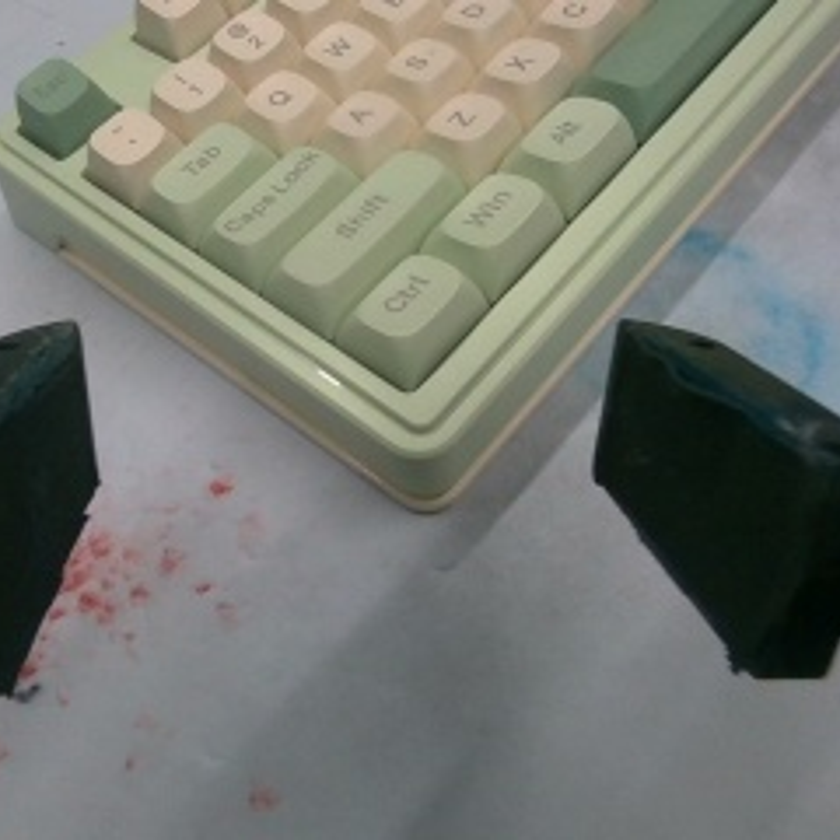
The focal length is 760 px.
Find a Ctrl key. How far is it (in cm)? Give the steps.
Position in the image: (414, 320)
Edges: (371, 366), (455, 271)
Apparent span = √((455 − 371)² + (366 − 271)²) = 127 px
Real span ≈ 2.2 cm
Depth = focal length × real span ÷ apparent span = 760 × 2.2 ÷ 127 = 13.2 cm
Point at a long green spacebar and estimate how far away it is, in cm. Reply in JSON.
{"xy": [677, 43], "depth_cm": 14.9}
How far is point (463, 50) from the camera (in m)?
0.162
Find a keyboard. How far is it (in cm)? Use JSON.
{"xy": [376, 187], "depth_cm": 14.5}
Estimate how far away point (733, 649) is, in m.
0.084
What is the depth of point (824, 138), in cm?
16.4
